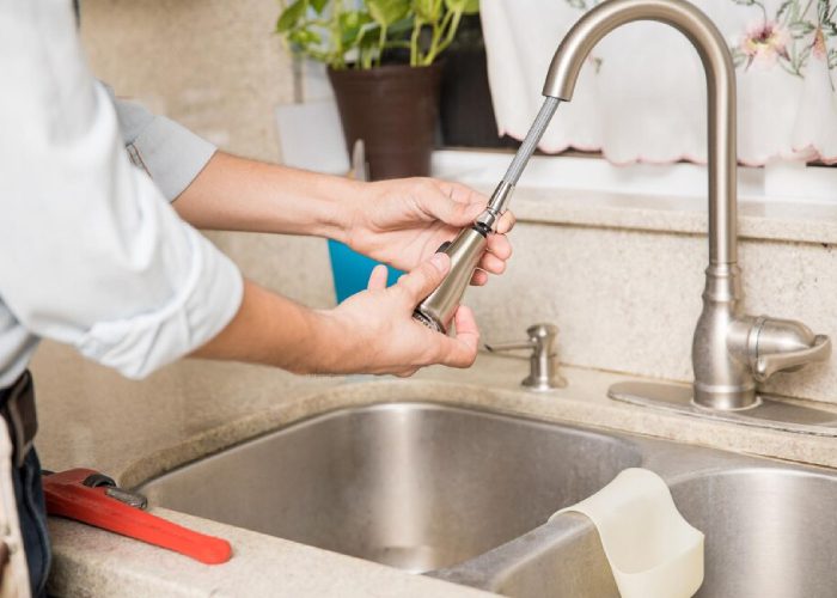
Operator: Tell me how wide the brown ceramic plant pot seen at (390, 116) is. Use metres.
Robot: 0.128 m
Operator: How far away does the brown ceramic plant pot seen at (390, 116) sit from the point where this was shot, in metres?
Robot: 2.038 m
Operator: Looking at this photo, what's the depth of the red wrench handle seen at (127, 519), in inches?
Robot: 56.1 in
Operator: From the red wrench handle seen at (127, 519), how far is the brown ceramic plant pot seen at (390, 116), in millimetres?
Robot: 743 mm
